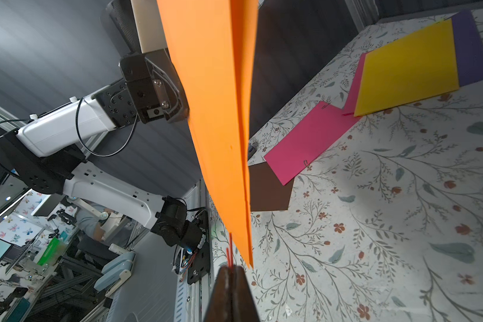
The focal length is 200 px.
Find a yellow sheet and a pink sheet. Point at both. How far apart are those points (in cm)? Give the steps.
Yellow sheet: at (411, 68), depth ≈ 38.8 cm
Pink sheet: at (324, 125), depth ≈ 47.5 cm
Difference across the image ≈ 15.7 cm
Depth difference = 47.5 - 38.8 = 8.7 cm
Distance = sqrt(difference across the image^2 + depth difference^2) = sqrt(15.7^2 + 8.7^2) = 17.9 cm
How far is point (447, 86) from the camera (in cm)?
31.8
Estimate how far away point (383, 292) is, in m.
0.23
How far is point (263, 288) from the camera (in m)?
0.34
